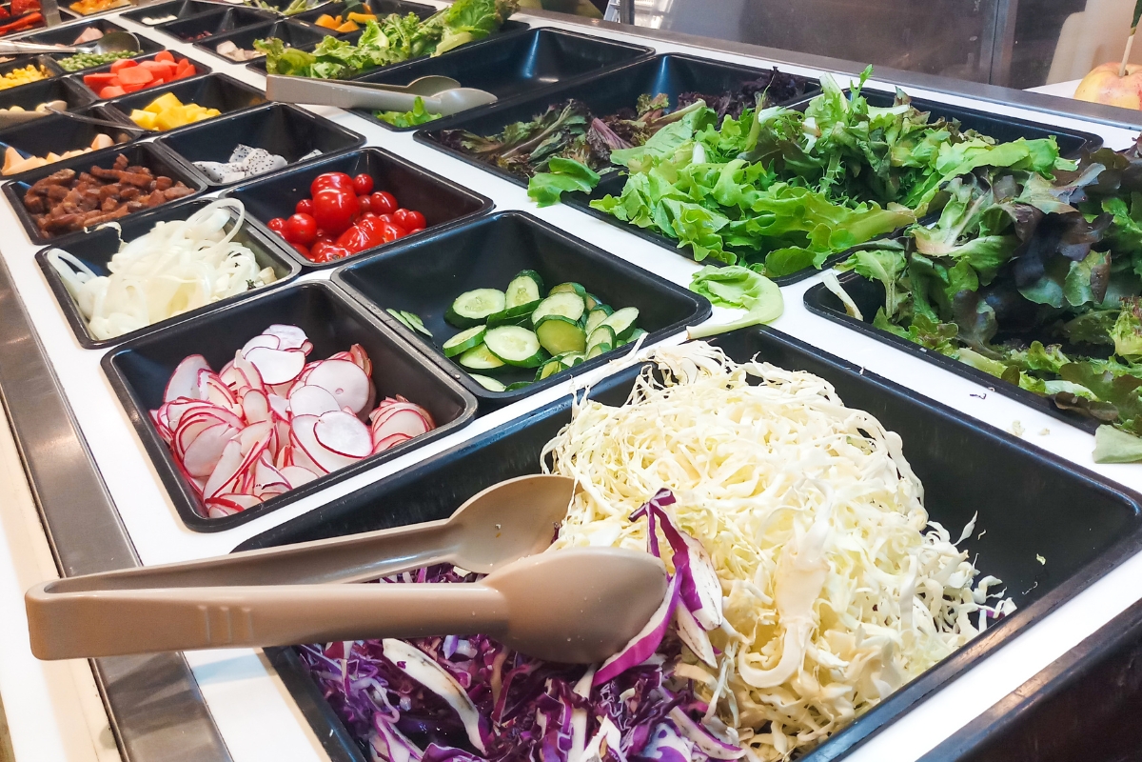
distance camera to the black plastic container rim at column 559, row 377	54.3 centimeters
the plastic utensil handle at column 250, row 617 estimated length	15.5 centimeters
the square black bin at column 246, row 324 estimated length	18.3 centimeters
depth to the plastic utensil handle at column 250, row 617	37.3 centimeters
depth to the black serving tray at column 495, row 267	73.2 centimeters
